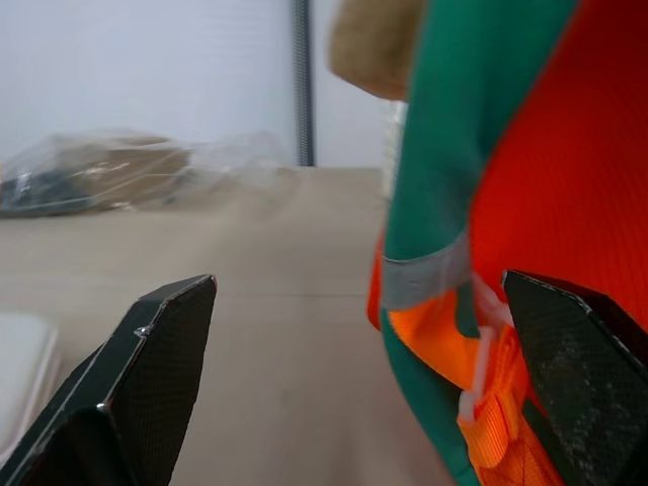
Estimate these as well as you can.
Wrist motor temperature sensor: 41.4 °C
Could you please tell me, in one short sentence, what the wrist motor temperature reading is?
The wrist motor temperature reading is 41.4 °C.
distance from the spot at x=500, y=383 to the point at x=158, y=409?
0.096 m.
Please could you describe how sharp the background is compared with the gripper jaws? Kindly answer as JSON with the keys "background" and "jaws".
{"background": "blurry", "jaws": "sharper"}
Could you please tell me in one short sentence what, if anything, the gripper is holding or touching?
The right jaw appears to be up against a colourful fabric item, but nothing is clearly gripped between the jaws.
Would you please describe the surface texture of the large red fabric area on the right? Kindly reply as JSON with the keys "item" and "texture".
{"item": "red fabric", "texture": "fine ribbed lines"}
